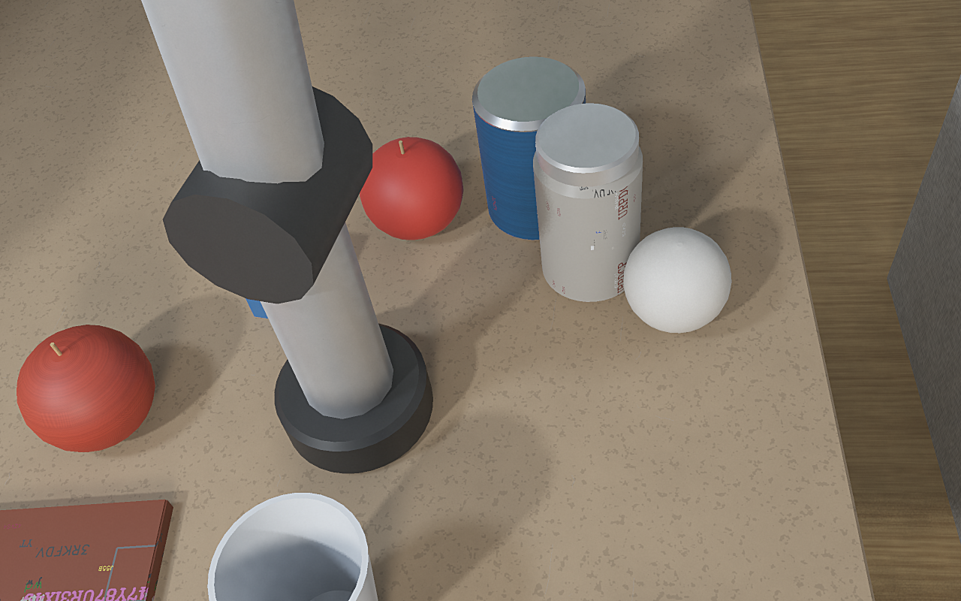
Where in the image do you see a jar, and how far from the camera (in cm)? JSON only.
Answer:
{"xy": [588, 199], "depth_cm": 53.5}

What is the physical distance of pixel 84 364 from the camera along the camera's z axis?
21.27 inches

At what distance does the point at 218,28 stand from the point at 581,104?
0.912 feet

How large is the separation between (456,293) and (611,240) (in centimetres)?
12.4

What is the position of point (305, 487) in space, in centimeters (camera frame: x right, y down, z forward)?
(-10.6, 11.3, 55.3)

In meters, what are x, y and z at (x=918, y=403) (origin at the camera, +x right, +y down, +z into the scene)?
(0.653, 0.153, 1.363)

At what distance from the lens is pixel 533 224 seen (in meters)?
0.639

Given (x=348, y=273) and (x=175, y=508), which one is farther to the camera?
(x=175, y=508)

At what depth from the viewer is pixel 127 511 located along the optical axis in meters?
0.544

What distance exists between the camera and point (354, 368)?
0.508 meters

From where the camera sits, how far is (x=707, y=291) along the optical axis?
1.799 ft

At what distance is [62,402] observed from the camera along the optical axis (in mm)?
534

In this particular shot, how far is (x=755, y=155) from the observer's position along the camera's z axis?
0.687 metres

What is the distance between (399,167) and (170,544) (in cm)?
28.0

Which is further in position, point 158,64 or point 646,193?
point 158,64

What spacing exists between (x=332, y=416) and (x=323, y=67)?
395mm

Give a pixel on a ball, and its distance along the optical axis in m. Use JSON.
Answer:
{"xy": [677, 279], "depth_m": 0.546}

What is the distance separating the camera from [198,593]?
20.40 inches

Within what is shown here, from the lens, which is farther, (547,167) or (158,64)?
(158,64)
